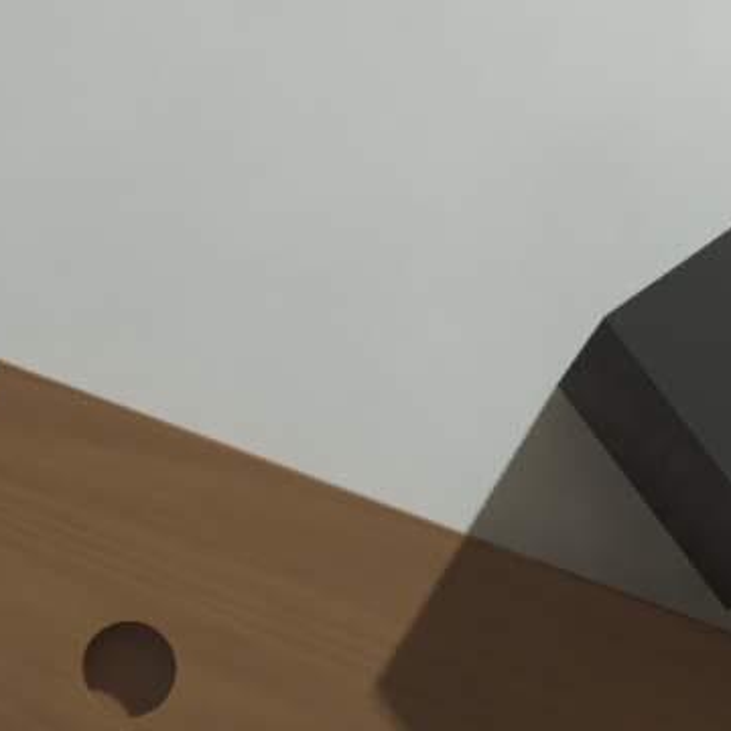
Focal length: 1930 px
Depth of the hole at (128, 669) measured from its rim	6 mm
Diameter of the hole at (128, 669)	13 mm
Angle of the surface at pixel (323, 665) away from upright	90 degrees
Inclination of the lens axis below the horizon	77 degrees
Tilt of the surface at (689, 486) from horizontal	90 degrees
